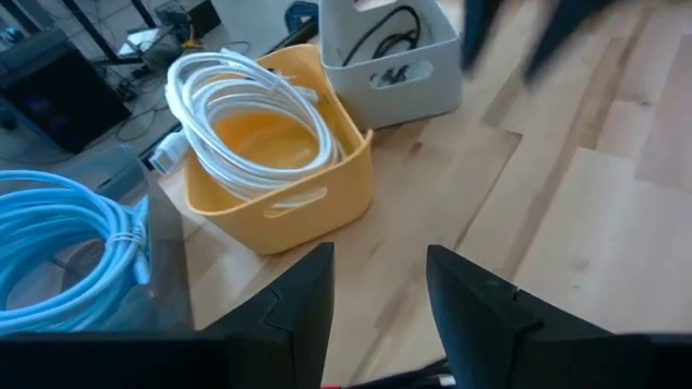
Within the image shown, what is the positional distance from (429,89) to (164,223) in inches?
10.95

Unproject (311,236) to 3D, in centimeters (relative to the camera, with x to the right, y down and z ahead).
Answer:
(-2.9, 3.5, 29.4)

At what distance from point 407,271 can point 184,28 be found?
3.553 meters

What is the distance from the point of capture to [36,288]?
0.312 meters

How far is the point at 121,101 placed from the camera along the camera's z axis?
2.449 meters

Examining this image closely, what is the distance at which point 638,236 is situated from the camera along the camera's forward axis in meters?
0.237

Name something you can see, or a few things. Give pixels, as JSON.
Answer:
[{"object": "black cable", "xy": [413, 16]}]

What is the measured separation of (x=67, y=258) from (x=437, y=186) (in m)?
0.370

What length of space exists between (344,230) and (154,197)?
0.576ft

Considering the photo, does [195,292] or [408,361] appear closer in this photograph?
[408,361]

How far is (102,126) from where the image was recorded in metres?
2.392

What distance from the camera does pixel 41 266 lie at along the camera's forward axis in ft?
1.077

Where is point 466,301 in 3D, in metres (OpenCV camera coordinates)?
(0.026, 0.023, 0.077)

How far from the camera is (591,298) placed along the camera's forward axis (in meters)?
0.220

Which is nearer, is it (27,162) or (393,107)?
(393,107)

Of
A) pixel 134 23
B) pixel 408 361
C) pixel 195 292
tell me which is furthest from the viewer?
pixel 134 23

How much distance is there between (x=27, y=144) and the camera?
2451mm

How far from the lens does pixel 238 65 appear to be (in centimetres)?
33.7
